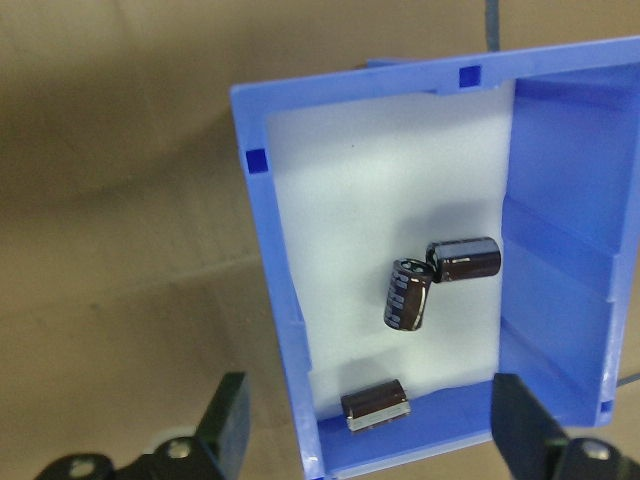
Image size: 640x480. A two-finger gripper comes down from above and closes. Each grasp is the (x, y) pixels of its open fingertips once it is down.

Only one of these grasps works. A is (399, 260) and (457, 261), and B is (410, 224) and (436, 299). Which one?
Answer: B

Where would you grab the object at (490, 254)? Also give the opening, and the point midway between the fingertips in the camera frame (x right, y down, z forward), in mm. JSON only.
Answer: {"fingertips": [[420, 234], [436, 286]], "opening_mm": 49, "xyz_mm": [84, 17, 370]}

